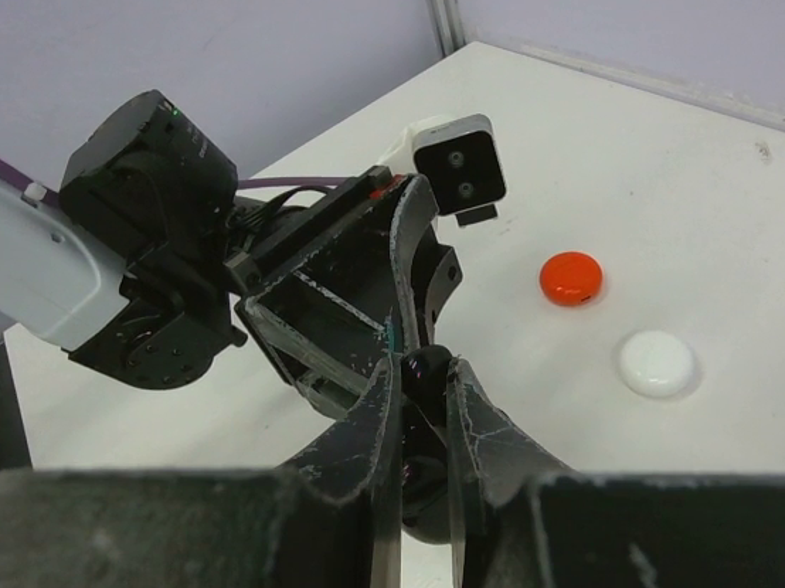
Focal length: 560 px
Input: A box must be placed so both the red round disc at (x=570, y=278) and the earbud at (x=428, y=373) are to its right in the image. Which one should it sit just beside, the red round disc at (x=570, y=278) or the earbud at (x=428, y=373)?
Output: the earbud
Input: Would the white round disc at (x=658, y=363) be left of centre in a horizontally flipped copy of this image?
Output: yes
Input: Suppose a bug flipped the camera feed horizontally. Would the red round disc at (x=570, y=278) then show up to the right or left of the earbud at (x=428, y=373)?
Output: left
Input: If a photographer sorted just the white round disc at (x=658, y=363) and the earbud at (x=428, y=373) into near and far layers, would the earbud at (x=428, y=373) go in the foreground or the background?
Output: the foreground
